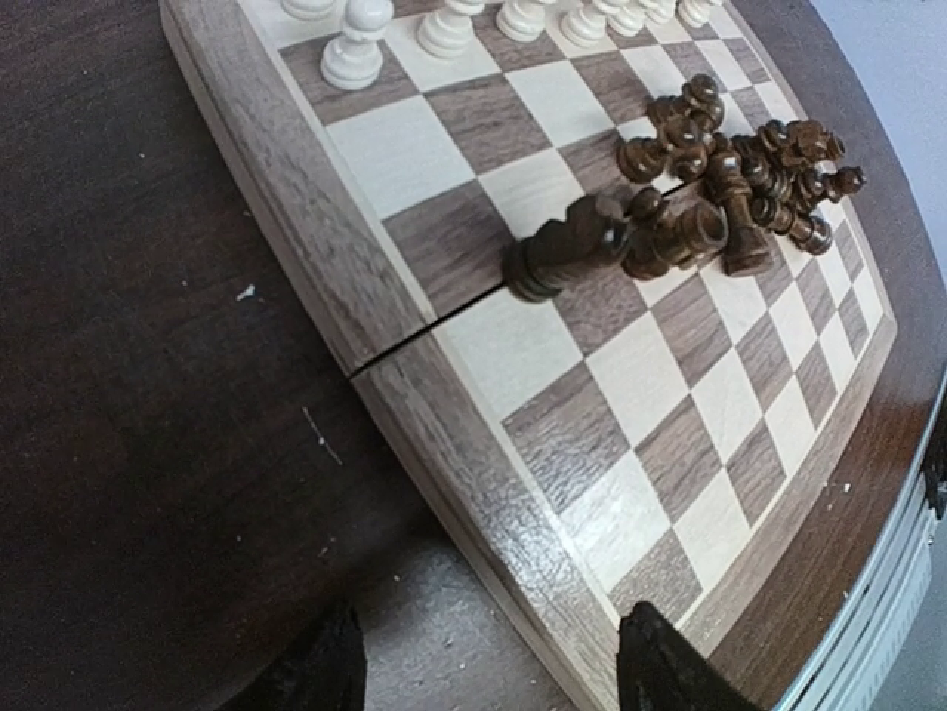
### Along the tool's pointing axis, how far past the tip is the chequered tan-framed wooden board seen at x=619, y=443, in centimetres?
5.2

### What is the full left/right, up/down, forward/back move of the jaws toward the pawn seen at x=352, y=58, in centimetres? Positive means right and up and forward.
(-3.6, 11.5, 6.6)

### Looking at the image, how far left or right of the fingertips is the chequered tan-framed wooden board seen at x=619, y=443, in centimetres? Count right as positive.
3.5

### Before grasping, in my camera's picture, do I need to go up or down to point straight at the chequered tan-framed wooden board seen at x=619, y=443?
up

